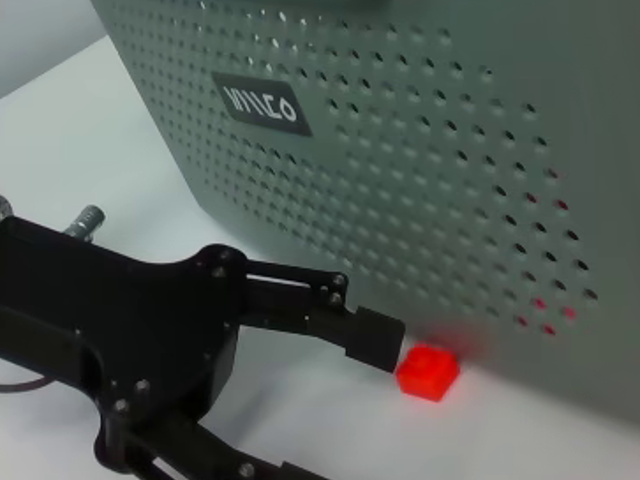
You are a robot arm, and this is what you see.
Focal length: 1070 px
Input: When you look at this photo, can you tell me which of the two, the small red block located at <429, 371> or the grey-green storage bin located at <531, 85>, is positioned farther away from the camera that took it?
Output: The small red block
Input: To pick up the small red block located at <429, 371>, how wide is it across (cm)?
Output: 1.8 cm
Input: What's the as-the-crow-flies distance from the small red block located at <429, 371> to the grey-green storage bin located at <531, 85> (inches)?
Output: 5.8 in
